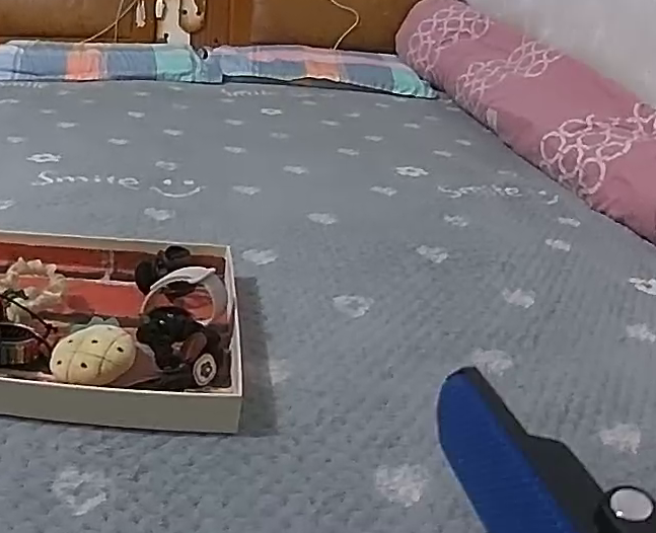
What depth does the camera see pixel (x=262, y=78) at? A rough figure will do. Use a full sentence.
From where the picture was taken, pixel (x=262, y=78) is about 64 in away.
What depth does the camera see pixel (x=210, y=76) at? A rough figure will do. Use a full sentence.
From where the picture was taken, pixel (x=210, y=76) is about 63 in away.
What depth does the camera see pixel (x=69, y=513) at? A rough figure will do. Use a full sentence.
From where the picture was taken, pixel (x=69, y=513) is about 13 in away.
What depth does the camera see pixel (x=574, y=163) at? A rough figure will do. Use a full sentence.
From where the picture was taken, pixel (x=574, y=163) is about 40 in away.
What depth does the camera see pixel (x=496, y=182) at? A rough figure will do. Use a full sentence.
From where the picture was taken, pixel (x=496, y=182) is about 40 in away.
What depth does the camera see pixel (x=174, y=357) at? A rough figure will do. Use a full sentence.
From where the picture was taken, pixel (x=174, y=357) is about 18 in away.
